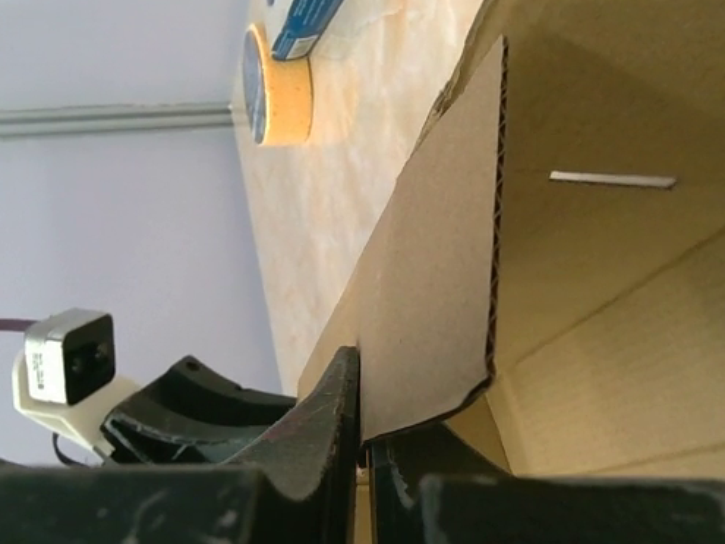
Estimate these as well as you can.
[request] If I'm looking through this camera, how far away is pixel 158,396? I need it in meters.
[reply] 0.307 meters
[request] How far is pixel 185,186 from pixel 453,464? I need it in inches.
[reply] 33.9 inches
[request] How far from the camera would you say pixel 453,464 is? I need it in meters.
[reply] 0.076 meters
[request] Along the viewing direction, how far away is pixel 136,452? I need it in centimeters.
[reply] 28.4 centimeters
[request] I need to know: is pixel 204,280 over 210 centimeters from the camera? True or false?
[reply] false
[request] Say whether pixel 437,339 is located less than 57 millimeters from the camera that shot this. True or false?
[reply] false
